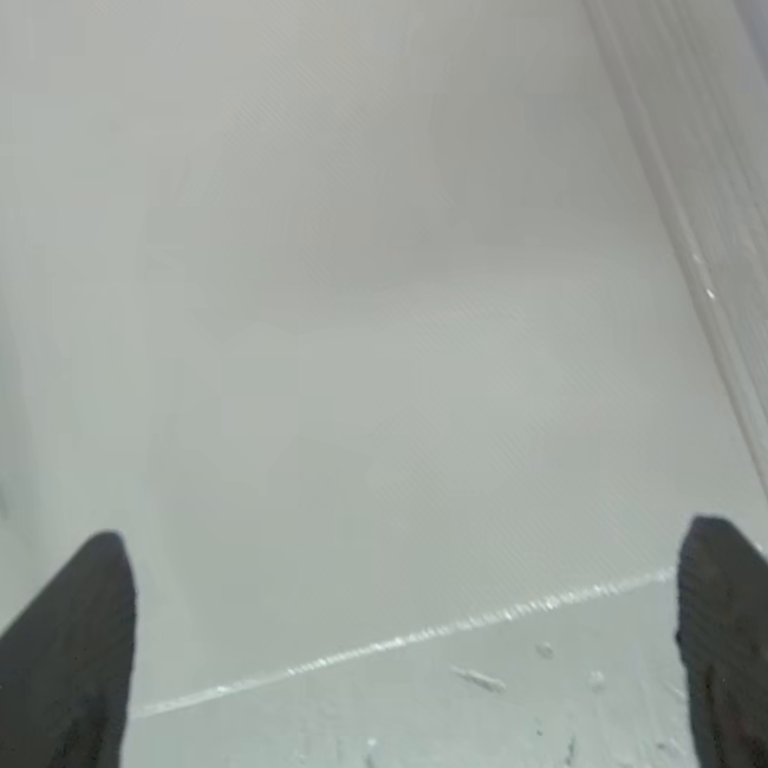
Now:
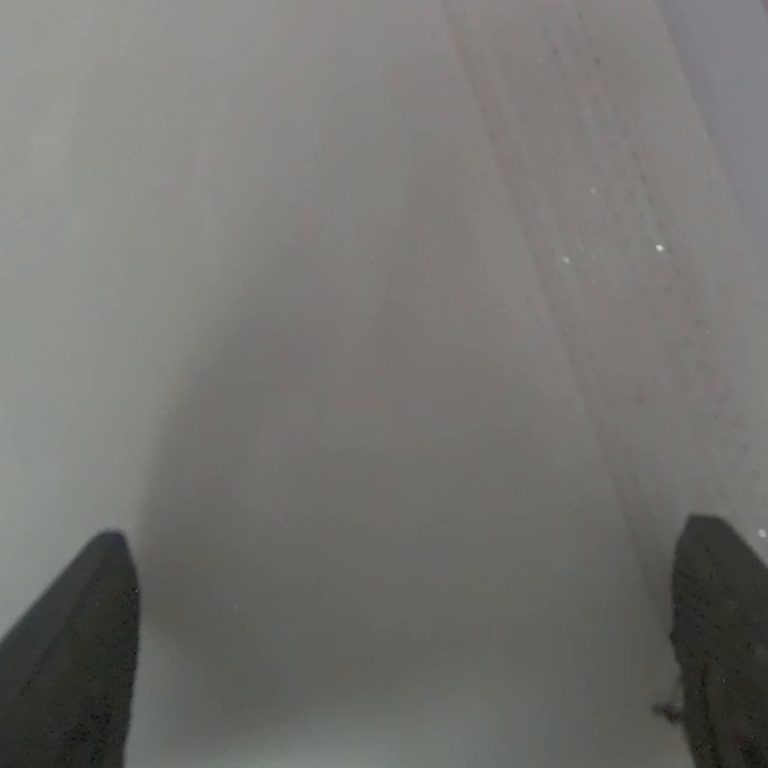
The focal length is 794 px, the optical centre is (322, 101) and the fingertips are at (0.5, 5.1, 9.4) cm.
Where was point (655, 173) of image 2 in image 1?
[737, 126]
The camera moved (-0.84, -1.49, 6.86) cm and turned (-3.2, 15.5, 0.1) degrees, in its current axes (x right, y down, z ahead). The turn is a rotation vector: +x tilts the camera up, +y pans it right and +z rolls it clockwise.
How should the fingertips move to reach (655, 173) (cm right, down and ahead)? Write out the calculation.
Same point in image 1: (737, 126)
Lens distortion: small
With the camera's turn undone = (737, 126) rotated by (3.2, -15.5, -0.1) degrees = (492, 81)
Parallax in x = 492 - 655 = -163 px
Pixels from centre = 492 - 322 = 170 px
Depth = (focal length · move right - pixels from centre · move ahead) / parallax = (794 · (-0.84) - 170 · 6.86) / (-163) = (-666.96 - 1166.2) / (-163) = -1833.16 / (-163) = 11.2 cm
Right of the camera = (x - centre x) · depth / focal length = (655 - 322) · 11.2 / 794 = 4.7 cm
Down from the camera = (y - centre y) · depth / focal length = (173 - 101) · 11.2 / 794 = 1.0 cm
From the fingertips = (right, down, depth) - fingertips = (4.7, 1.0, 11.2) - (0.5, 5.1, 9.4) = (4.2, -4.1, 1.8) cm
Would closing now pinch that exact spot? no
